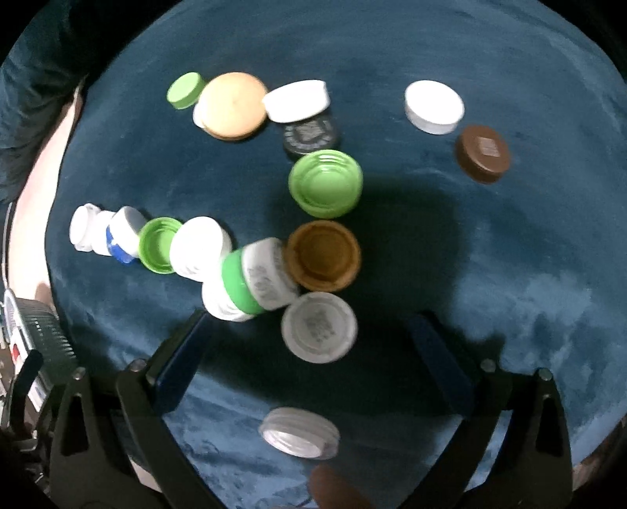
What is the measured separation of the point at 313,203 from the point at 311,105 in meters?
0.050

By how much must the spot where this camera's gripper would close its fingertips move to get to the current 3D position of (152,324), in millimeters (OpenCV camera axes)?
(-105, 13, 0)

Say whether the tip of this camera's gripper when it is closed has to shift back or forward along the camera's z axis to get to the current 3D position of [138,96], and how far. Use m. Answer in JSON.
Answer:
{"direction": "forward", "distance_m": 0.024}

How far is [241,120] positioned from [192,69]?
105 mm

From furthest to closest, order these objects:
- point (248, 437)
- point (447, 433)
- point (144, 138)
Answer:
point (144, 138), point (248, 437), point (447, 433)

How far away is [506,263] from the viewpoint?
0.305 feet

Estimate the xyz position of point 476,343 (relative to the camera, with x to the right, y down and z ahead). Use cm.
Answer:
(8.5, 4.8, 9.4)

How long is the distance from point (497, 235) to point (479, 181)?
29 millimetres

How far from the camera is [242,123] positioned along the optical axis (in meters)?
0.111

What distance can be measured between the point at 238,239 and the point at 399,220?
0.263 ft

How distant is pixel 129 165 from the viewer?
14.5 centimetres

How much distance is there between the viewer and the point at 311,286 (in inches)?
3.84

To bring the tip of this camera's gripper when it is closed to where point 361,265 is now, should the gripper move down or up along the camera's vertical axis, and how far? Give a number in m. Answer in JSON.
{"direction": "up", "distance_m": 0.030}

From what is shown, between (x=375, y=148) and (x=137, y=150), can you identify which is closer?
(x=375, y=148)

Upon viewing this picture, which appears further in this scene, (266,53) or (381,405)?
(266,53)

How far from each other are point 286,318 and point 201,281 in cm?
4.7

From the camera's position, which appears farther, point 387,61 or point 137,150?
point 137,150

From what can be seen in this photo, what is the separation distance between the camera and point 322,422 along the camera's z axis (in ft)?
0.313

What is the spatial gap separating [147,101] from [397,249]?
23.2 centimetres

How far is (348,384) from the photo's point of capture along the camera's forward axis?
10.4 centimetres

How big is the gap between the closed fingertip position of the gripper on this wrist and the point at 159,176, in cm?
13.4

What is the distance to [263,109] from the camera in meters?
0.111

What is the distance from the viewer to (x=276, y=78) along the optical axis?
0.124 m

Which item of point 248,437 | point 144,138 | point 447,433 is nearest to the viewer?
point 447,433

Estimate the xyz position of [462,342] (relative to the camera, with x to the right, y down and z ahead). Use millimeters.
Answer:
(76, 46, 96)

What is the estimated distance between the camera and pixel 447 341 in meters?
0.078

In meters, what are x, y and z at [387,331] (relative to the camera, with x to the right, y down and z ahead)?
(0.036, 0.037, 0.103)
